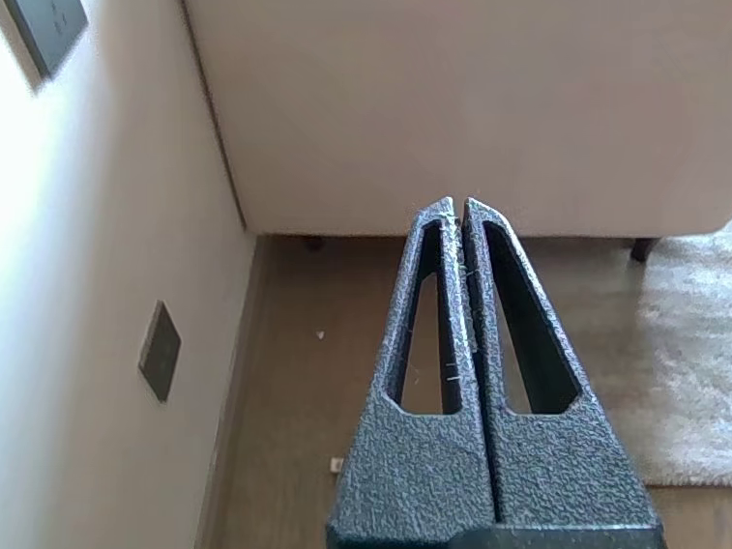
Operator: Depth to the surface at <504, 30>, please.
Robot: Maybe 77.1 cm.
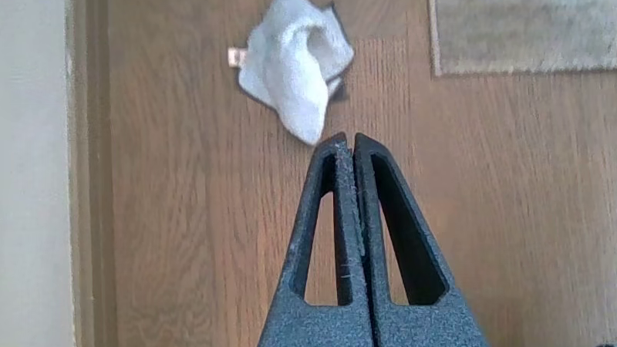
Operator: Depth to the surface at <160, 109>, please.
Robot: Maybe 61.8 cm.
